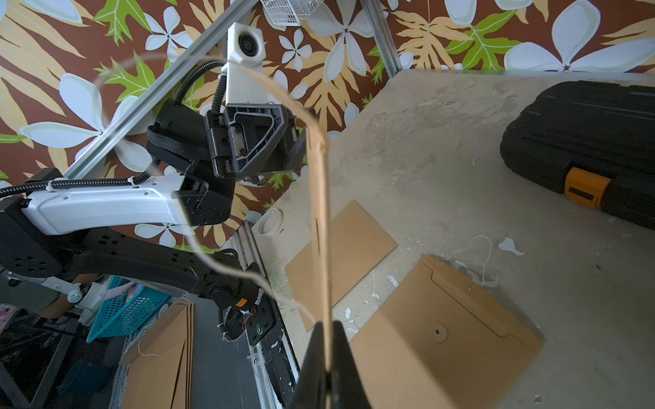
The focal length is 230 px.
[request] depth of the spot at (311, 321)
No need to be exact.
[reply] About 46 cm.
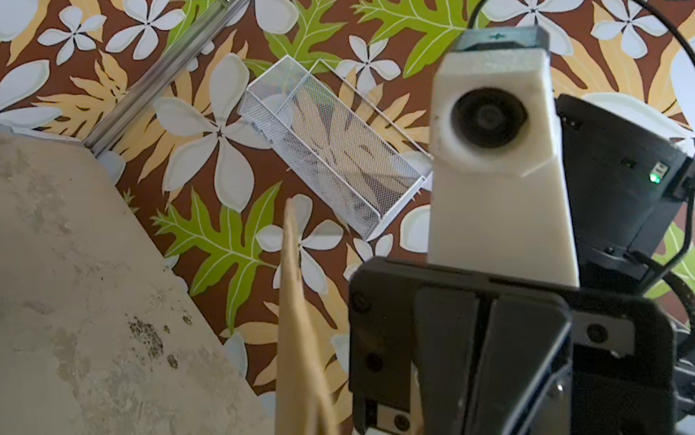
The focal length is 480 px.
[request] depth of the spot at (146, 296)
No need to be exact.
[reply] About 65 cm.
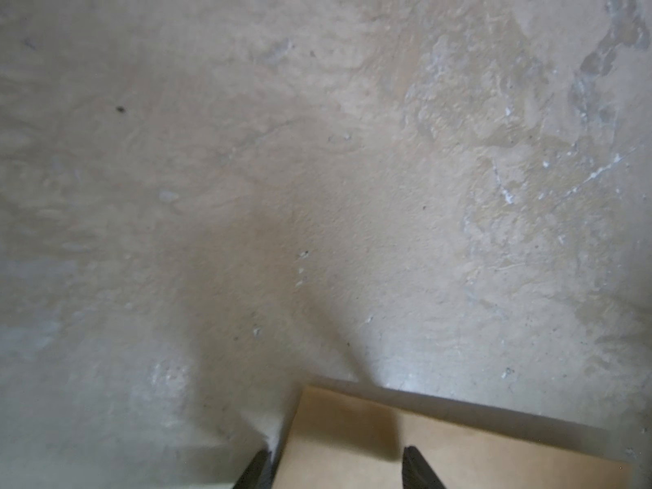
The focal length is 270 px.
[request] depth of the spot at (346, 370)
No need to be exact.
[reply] About 10 cm.
